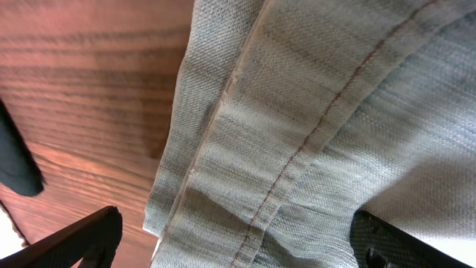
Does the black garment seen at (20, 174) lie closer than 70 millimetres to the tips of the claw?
No
